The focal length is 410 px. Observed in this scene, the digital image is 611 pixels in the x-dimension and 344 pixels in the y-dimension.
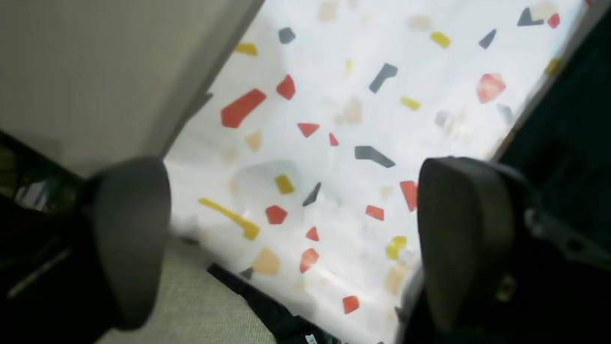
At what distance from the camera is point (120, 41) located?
0.18 metres

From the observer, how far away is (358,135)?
0.615ft

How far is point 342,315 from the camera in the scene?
0.580 ft

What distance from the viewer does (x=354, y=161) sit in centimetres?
18.7

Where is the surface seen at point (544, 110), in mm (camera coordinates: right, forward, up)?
(110, 191, 28)

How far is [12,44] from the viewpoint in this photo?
0.18 m

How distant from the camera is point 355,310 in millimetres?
179

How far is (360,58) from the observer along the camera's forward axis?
185 millimetres

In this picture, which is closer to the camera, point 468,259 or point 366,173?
point 468,259

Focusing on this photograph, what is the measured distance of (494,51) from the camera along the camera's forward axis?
18.9 cm

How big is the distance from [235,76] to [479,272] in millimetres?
133

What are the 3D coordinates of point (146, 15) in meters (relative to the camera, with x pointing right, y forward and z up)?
(-0.069, 0.181, 0.067)

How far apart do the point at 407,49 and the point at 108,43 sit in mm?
131

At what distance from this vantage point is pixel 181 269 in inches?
37.06

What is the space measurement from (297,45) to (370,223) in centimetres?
8.6

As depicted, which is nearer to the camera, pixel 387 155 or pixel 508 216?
pixel 508 216

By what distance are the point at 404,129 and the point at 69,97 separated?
0.490 feet

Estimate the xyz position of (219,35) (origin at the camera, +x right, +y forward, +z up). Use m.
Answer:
(-0.038, 0.182, 0.059)

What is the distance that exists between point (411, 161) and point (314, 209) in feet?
0.16

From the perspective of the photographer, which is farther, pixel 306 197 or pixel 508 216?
pixel 306 197

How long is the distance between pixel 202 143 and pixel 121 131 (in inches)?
1.51
